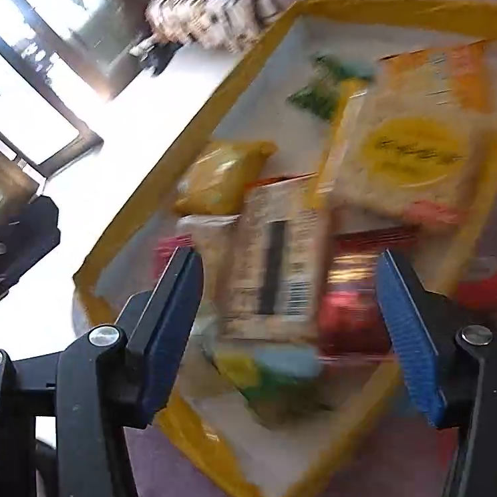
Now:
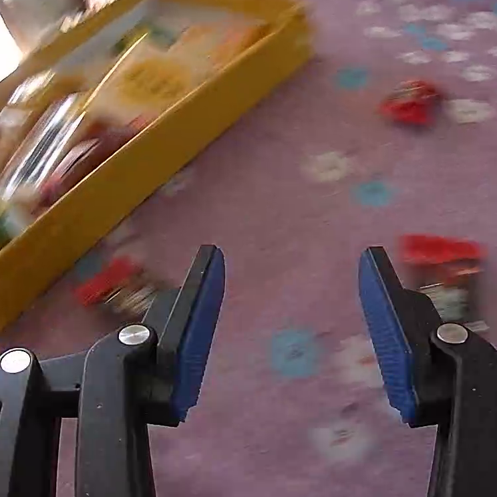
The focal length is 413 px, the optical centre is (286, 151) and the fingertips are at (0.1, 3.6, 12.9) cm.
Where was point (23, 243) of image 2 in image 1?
[365, 421]
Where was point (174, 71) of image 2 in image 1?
[430, 130]
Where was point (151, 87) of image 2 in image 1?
[413, 159]
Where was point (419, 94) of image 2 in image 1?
out of view
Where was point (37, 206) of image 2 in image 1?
[327, 343]
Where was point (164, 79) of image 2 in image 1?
[425, 144]
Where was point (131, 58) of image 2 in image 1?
[363, 121]
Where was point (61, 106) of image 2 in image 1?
[269, 192]
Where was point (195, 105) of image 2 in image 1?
out of view
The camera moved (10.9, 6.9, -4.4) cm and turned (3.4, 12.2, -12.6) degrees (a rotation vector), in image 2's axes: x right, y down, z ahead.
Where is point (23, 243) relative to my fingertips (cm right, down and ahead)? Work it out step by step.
Match in image 1: (365, 421)
Lens distortion: too large to triangulate
Estimated depth ≈ 17.5 cm
Right of the camera ≈ -13.3 cm
Down from the camera ≈ 4.7 cm
From the fingertips = (right, down, depth) - fingertips = (-13.3, 4.7, 17.5) - (0.1, 3.6, 12.9) = (-13.4, 1.1, 4.6) cm
Would closing now pinch that exact spot? no
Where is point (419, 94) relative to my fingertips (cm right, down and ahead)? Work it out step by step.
Match in image 1: out of view, so can't triangulate
Estimated depth ≈ 23.7 cm
Right of the camera ≈ 8.0 cm
Down from the camera ≈ -3.4 cm
From the fingertips = (right, down, depth) - fingertips = (8.0, -3.4, 23.7) - (0.1, 3.6, 12.9) = (7.9, -7.0, 10.8) cm
Would closing now pinch that exact spot? no
